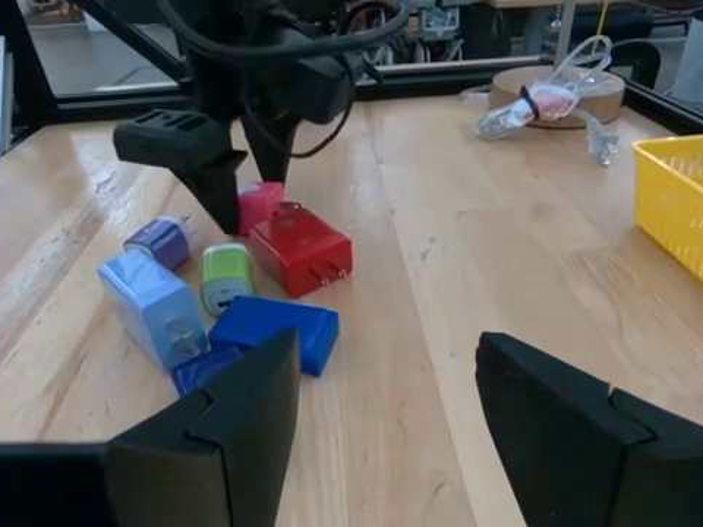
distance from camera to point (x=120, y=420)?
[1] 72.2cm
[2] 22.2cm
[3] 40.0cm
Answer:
2
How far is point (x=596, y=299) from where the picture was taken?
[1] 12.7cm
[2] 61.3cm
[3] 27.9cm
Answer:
3
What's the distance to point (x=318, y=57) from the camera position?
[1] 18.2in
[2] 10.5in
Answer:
2
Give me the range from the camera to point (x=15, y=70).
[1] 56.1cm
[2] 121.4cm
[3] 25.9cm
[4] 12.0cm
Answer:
1
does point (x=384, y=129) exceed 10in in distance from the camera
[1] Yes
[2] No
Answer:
1
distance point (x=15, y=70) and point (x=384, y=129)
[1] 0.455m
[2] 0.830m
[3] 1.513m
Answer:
1
